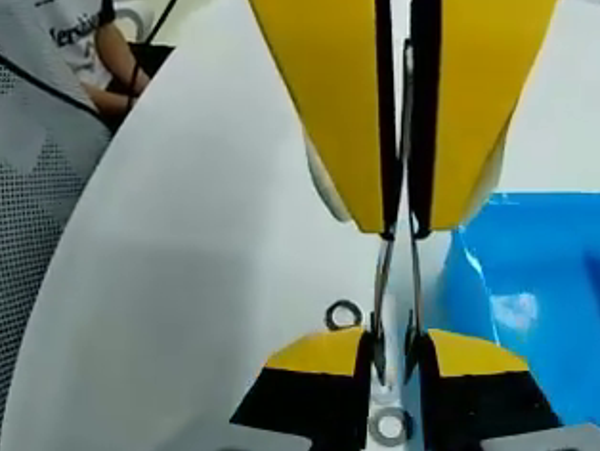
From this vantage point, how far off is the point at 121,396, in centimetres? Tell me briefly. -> The point at 121,396 appears at a camera distance of 17.4cm.
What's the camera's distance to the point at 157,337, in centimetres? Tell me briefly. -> The point at 157,337 lies at roughly 19.5cm from the camera.
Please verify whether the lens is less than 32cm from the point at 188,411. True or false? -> True
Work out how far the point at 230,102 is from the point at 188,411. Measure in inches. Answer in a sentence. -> In the real scene, the point at 230,102 and the point at 188,411 are separated by 9.4in, point to point.
